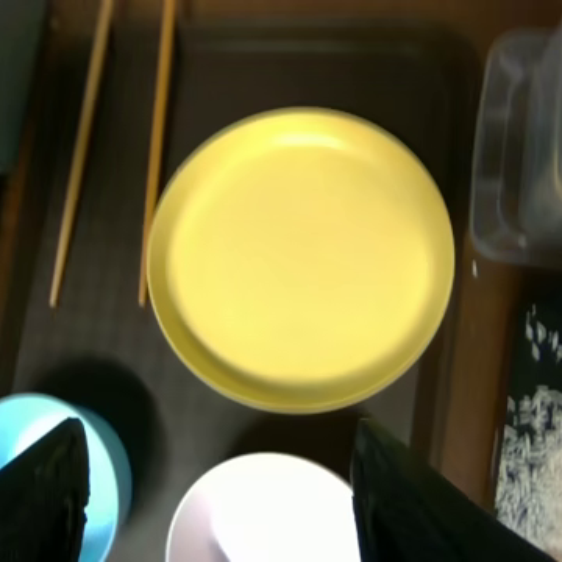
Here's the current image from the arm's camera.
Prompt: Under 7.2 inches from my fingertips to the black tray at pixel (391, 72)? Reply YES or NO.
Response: NO

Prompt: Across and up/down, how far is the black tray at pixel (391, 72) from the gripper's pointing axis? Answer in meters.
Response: right: 0.11 meters, then up: 0.06 meters

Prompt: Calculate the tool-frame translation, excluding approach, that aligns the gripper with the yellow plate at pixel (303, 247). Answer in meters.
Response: right: 0.06 meters, then down: 0.04 meters

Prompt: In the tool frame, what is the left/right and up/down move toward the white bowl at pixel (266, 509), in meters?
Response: right: 0.03 meters, then down: 0.18 meters

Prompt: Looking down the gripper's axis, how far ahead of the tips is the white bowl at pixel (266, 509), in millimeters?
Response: 147 millimeters

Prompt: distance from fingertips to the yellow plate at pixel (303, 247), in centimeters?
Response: 24 centimeters

